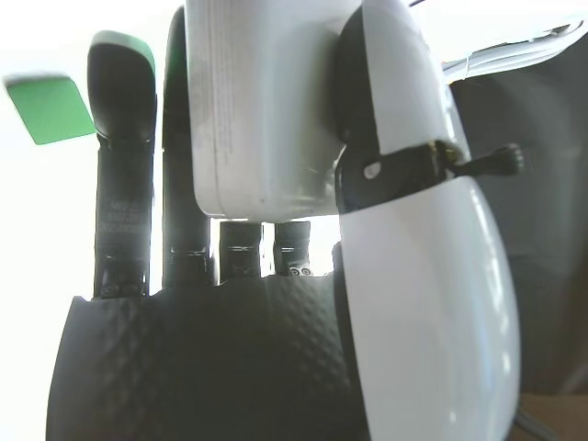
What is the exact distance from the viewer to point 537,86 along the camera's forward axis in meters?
0.60

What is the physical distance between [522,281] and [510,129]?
40.3 cm

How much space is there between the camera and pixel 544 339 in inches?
30.80

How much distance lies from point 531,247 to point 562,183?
0.17 m

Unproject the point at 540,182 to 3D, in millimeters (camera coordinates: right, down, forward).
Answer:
(570, -109, 656)

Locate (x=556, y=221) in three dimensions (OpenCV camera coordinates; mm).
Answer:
(618, -16, 667)

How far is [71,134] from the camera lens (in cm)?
16.3

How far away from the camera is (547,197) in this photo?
661mm

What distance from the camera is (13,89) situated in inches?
5.83

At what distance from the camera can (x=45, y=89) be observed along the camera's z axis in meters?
0.15

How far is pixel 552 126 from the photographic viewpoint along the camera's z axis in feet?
1.99

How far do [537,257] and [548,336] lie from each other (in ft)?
0.81

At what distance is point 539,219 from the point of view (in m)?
0.69

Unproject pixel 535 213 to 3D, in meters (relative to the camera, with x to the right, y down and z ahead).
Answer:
(0.580, -0.037, 0.686)

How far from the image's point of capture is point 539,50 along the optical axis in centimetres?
27.0
